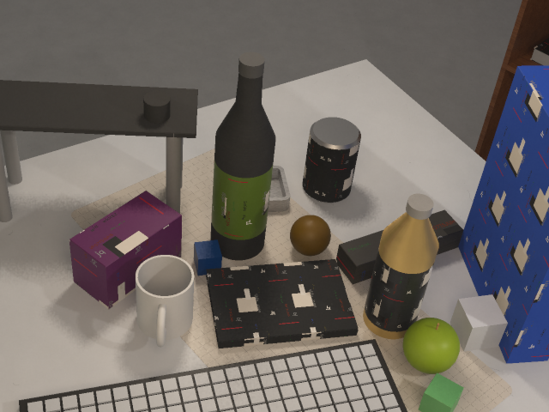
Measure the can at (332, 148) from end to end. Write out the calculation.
Physical span: about 12.6 cm
Endpoints: (324, 202), (338, 117)
Apparent span = sqrt((338 - 324)^2 + (202 - 117)^2) = 86 px
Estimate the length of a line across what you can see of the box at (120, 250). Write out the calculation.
Physical span: about 15.8 cm
Endpoints: (76, 283), (175, 211)
Apparent span = sqrt((175 - 76)^2 + (283 - 211)^2) = 122 px
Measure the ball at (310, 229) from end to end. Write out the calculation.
Physical span: about 5.5 cm
Endpoints: (310, 215), (310, 255)
Apparent span = 255 - 215 = 40 px
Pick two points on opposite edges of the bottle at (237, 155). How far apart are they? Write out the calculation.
Physical span: about 7.4 cm
Endpoints: (214, 154), (273, 157)
Apparent span = sqrt((273 - 214)^2 + (157 - 154)^2) = 59 px
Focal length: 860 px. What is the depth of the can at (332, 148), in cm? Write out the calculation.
Depth = focal length * physical span / apparent span = 860 * 12.6 / 86 = 126.0 cm
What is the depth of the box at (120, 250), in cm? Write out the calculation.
Depth = focal length * physical span / apparent span = 860 * 15.8 / 122 = 111.4 cm
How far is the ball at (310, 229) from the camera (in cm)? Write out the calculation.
Depth = focal length * physical span / apparent span = 860 * 5.5 / 40 = 118.2 cm
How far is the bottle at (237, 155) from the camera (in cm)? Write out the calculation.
Depth = focal length * physical span / apparent span = 860 * 7.4 / 59 = 107.9 cm
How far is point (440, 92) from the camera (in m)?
2.998
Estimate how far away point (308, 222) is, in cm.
116.3
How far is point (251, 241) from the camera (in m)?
1.159
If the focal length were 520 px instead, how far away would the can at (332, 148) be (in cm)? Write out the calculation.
Depth = focal length * physical span / apparent span = 520 * 12.6 / 86 = 76.2 cm
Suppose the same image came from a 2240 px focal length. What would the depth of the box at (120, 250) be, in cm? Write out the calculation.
Depth = focal length * physical span / apparent span = 2240 * 15.8 / 122 = 290.1 cm
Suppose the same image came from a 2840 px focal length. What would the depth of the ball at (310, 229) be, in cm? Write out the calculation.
Depth = focal length * physical span / apparent span = 2840 * 5.5 / 40 = 390.5 cm
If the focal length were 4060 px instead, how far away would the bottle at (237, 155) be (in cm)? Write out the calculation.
Depth = focal length * physical span / apparent span = 4060 * 7.4 / 59 = 509.2 cm
